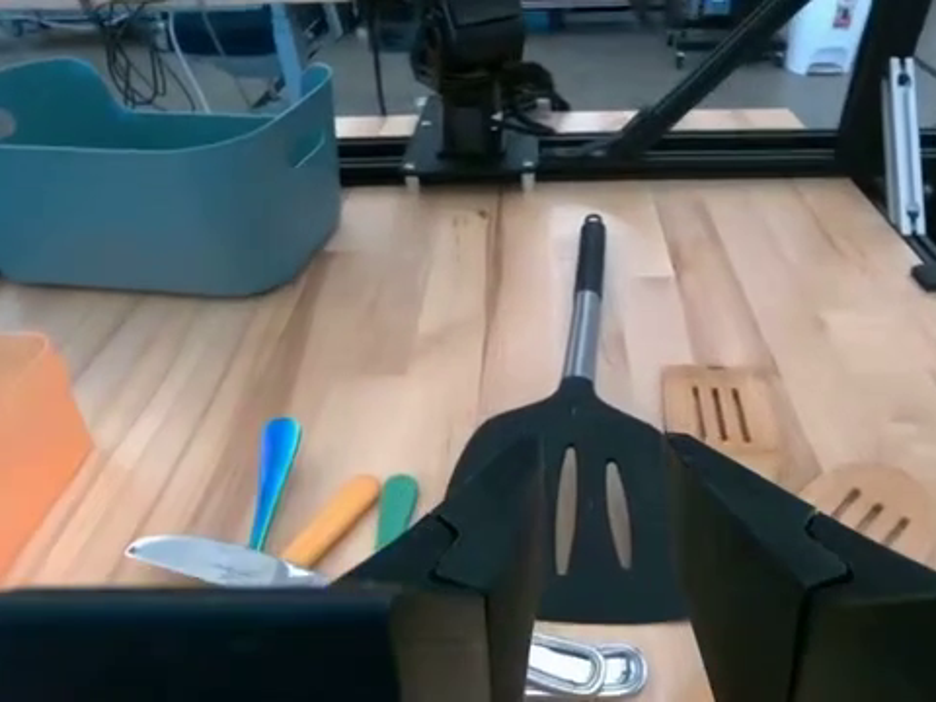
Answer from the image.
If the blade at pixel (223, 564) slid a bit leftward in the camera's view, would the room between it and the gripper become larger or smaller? larger
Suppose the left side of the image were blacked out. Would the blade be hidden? yes
